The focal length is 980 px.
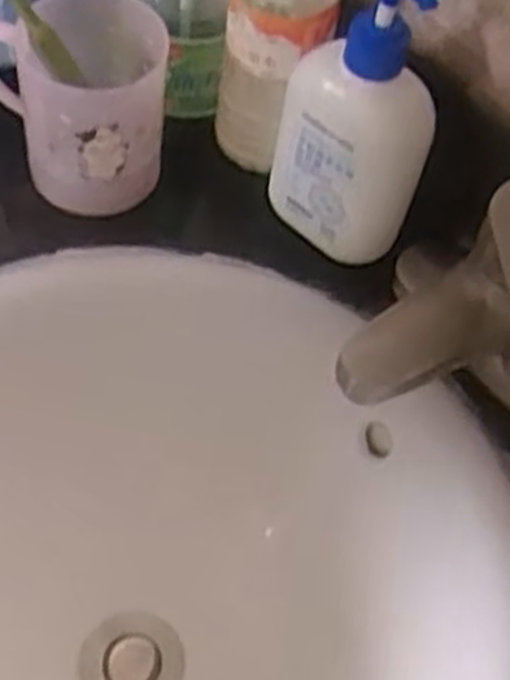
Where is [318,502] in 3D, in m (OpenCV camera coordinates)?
(0.037, 0.094, 0.567)

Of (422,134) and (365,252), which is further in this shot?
(365,252)

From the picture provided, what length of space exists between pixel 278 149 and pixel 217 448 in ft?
0.58

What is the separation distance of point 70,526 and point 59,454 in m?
0.04

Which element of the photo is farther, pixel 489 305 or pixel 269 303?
pixel 269 303

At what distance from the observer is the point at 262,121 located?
58.6cm

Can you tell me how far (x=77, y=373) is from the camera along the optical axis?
0.56 metres

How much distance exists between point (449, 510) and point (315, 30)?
0.27 metres

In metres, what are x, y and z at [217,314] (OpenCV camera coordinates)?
(-0.021, -0.014, 0.552)

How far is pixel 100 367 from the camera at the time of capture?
558mm

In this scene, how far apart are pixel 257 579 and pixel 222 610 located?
2.8 centimetres

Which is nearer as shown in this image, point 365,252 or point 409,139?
point 409,139

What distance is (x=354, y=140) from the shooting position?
517mm

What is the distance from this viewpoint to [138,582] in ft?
1.89

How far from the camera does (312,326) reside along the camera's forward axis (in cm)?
55.0

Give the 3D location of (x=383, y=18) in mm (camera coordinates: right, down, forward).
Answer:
(62, -155, 481)

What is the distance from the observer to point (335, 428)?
55.7cm

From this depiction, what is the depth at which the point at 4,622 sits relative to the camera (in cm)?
56.5

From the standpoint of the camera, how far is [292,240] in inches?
24.82

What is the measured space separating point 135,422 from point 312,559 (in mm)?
131

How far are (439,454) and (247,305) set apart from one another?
135mm
